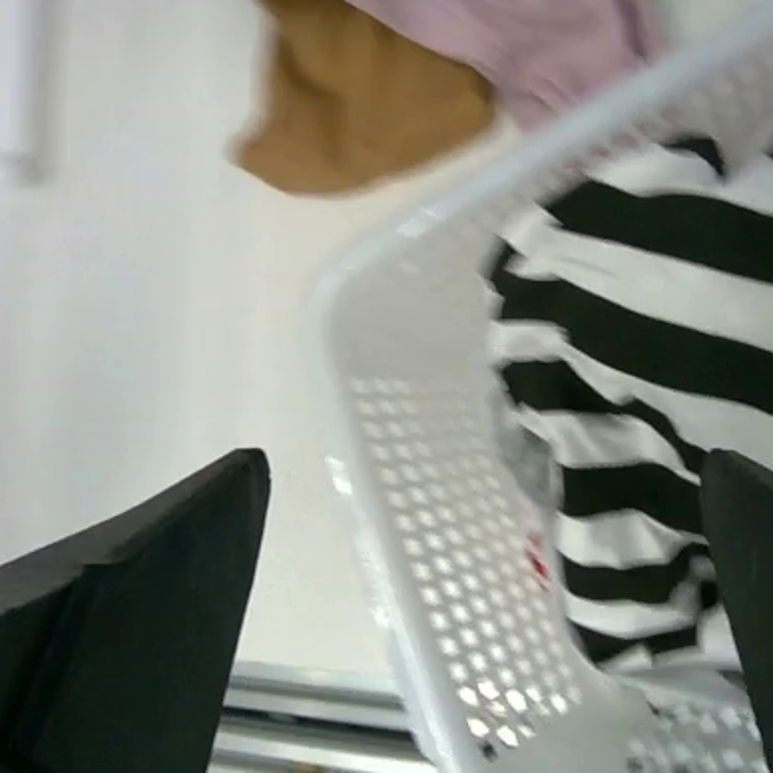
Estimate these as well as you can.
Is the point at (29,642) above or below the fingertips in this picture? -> below
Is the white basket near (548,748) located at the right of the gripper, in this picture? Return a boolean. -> true
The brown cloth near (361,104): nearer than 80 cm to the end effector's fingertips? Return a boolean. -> true
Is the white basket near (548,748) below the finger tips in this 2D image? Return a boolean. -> true
